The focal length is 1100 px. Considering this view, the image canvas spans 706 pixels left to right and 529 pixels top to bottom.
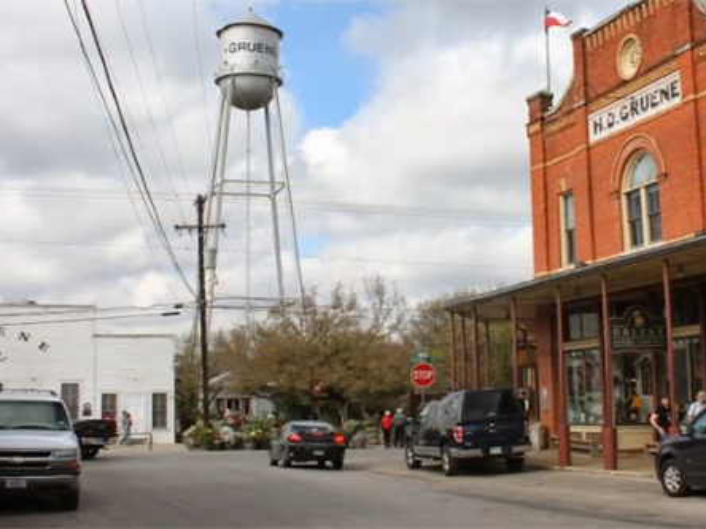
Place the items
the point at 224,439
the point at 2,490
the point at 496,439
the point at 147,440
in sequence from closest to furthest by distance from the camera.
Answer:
the point at 2,490 < the point at 496,439 < the point at 224,439 < the point at 147,440

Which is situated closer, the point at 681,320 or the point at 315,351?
the point at 681,320

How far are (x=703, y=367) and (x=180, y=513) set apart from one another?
45.4ft

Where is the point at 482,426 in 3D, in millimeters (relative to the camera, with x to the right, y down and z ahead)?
(2850, 3574, 24072)

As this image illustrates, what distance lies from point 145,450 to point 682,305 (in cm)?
2538

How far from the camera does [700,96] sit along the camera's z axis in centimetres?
2450

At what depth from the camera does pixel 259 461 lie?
106ft

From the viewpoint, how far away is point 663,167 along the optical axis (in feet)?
85.2

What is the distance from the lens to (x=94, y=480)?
24823 millimetres

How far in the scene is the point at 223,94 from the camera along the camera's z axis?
156 feet

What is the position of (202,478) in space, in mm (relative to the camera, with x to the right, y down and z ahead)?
(-3253, 4679, 24390)

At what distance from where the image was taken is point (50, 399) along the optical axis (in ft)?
60.7

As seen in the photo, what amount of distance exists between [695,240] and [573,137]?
11.2 metres

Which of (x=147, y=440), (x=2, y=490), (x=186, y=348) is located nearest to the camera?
(x=2, y=490)

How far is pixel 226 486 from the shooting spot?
2182cm

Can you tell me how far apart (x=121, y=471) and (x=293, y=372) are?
22.6m

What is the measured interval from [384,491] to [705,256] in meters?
7.88

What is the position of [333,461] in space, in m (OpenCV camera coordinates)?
(-0.50, 5.10, 28.62)

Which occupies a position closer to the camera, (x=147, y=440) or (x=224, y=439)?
(x=224, y=439)

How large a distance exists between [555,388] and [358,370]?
20859mm

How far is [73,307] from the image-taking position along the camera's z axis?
5163cm

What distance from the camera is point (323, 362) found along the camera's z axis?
51739mm

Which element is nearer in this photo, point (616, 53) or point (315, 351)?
point (616, 53)
